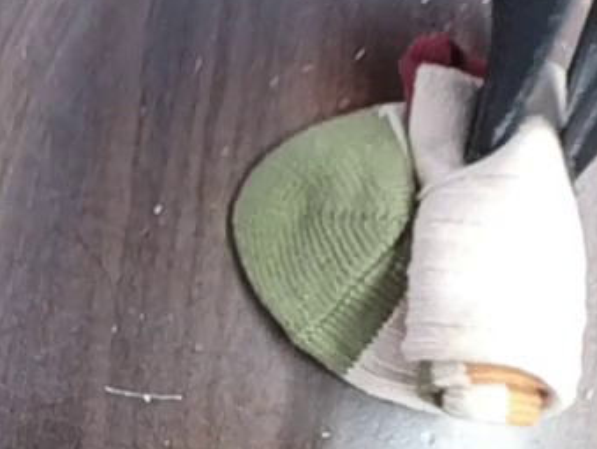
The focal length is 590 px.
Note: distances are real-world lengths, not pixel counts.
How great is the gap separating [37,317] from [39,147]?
0.04m

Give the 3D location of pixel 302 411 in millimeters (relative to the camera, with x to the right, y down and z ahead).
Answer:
(1, 45, 139)

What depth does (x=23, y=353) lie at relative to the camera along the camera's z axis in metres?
0.13

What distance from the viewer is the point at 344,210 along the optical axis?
0.458ft

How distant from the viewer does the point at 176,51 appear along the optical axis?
0.16 metres

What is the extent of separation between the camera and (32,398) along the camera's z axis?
0.428 ft

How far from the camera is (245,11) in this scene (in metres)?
0.16

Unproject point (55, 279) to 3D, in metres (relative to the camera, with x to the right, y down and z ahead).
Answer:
(-0.060, 0.014, 0.138)

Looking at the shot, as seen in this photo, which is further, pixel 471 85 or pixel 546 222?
pixel 471 85

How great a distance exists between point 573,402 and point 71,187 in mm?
148

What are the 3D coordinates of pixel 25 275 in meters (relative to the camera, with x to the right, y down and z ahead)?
(-0.068, 0.013, 0.137)

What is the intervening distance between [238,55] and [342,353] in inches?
3.35

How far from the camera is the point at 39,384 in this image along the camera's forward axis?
131 mm

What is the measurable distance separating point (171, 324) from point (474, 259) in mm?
72

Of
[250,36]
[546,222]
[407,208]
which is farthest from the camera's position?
[250,36]

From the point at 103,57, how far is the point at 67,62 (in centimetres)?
1.0

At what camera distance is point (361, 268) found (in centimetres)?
13.5

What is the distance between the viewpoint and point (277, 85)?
160mm

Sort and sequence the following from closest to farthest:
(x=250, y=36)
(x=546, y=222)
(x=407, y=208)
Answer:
(x=546, y=222)
(x=407, y=208)
(x=250, y=36)

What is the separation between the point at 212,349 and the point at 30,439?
5.1 cm

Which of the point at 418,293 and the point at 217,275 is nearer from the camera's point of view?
the point at 418,293

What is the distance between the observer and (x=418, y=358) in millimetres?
115

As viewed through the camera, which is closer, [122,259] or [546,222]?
[546,222]
